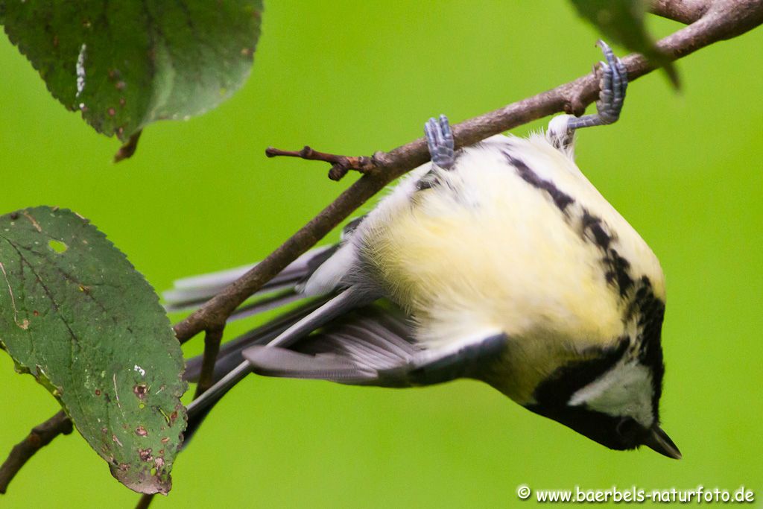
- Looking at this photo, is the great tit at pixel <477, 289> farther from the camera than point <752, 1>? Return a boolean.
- true
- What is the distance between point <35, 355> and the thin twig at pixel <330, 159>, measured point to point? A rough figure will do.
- 0.08 meters
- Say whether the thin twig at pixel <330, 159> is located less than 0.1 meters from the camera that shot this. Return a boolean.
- false
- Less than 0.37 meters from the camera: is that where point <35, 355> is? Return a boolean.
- true
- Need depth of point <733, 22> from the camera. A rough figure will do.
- 0.25 meters
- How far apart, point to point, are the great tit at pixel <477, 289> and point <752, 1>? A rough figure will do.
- 0.09 meters
